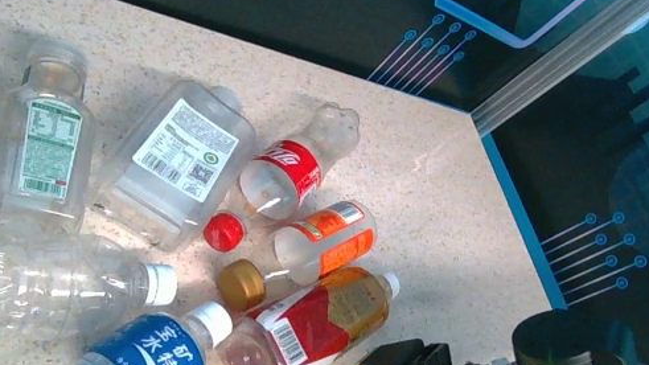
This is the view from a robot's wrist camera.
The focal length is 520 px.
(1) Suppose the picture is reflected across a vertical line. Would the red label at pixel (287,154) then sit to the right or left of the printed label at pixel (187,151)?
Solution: left
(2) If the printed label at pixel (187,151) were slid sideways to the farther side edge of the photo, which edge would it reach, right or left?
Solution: right
